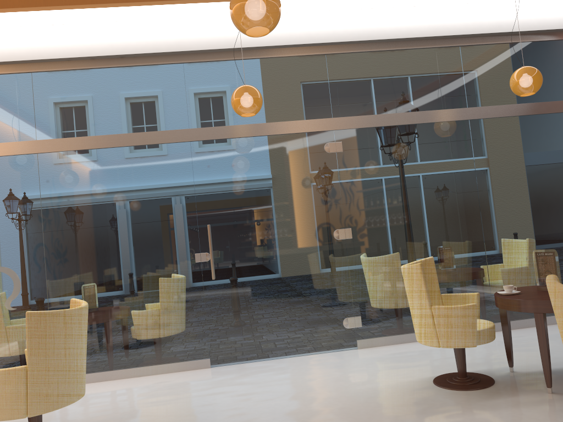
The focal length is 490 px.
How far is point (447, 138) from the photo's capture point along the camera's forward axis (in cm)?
574

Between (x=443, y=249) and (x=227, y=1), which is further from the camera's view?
(x=443, y=249)

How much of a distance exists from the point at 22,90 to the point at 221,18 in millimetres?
2320

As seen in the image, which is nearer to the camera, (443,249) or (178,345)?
(178,345)

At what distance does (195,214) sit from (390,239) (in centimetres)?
223

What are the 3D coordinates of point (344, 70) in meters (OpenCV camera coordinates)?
(0.73, -1.64, 5.68)

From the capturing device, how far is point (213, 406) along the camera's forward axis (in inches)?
158

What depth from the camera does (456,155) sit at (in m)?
5.74

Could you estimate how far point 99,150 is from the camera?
5.34m

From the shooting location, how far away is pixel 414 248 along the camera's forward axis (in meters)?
5.61

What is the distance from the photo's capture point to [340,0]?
5.41 m

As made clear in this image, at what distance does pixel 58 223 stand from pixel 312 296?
287 centimetres

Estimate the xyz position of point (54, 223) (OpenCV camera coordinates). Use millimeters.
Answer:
(-2444, 139, 5242)

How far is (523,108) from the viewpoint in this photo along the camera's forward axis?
5855mm

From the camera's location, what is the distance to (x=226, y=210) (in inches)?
214

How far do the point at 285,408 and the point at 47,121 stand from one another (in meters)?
3.91

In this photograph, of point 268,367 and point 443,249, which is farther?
point 443,249

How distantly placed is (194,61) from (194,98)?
16.8 inches

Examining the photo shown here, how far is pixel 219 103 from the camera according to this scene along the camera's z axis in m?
5.51

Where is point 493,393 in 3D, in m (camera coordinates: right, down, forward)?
(1.59, 1.37, 3.67)

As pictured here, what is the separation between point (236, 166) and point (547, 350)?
3462 mm
